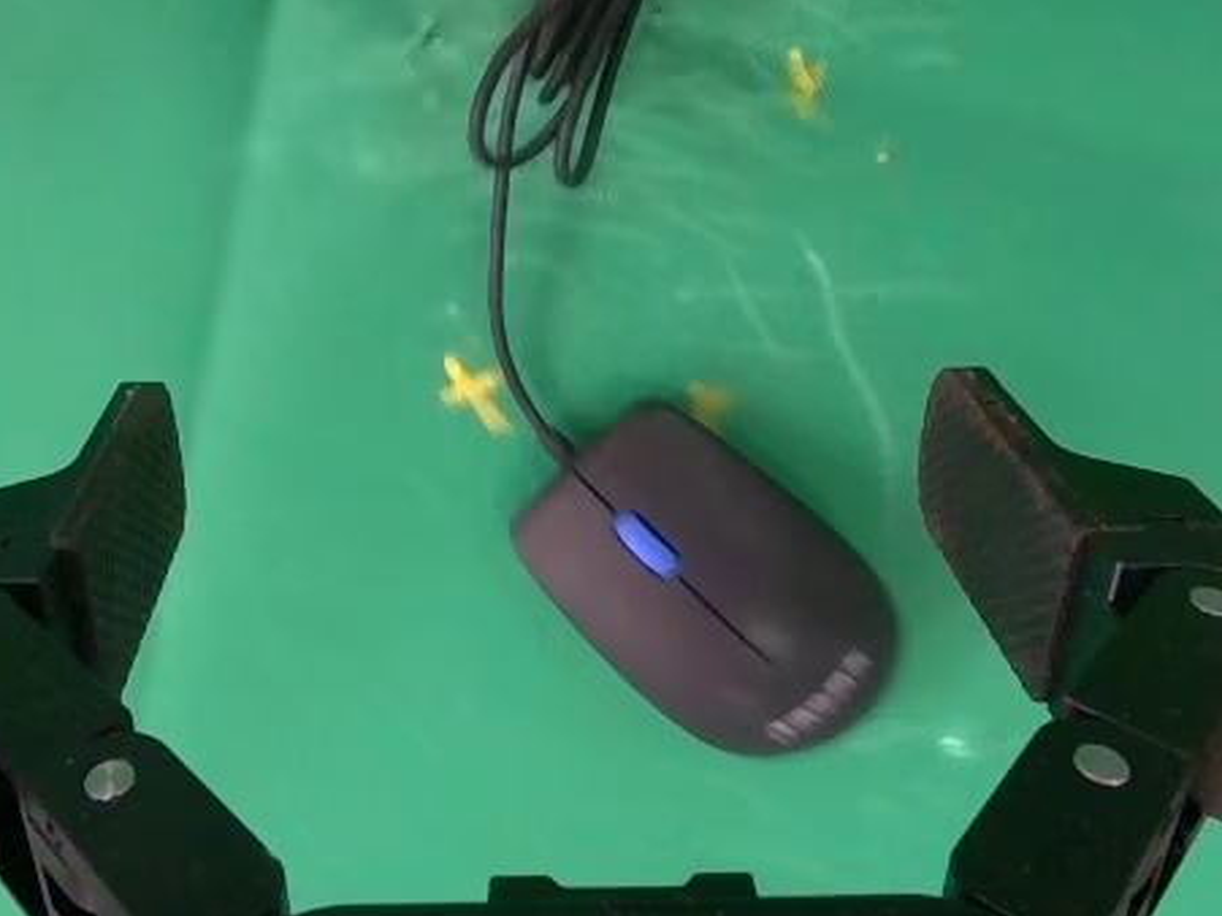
Let's figure out how wide the mouse is. Report lengths in mm. Number only.
=> 61
So how far away from us is the mouse in this picture? Report lengths in mm. Number only.
=> 282
